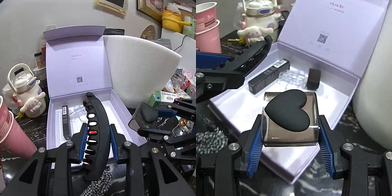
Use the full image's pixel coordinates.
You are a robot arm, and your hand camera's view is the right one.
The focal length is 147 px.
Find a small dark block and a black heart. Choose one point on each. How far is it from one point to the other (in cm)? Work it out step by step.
Small dark block: at (313, 79), depth ≈ 29.8 cm
Black heart: at (288, 111), depth ≈ 10.1 cm
Gap across the image ≈ 5.3 cm
Depth gap = 29.8 − 10.1 = 19.7 cm
Distance = √(gap across the image² + depth gap²) = √(5.3² + 19.7²) = 20.4 cm
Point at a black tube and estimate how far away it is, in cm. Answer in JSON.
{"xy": [268, 75], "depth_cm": 31.1}
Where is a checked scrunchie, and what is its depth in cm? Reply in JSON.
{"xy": [206, 139], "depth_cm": 17.4}
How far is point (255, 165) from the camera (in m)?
0.079
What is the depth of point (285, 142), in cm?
9.9
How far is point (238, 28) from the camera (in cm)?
42.6
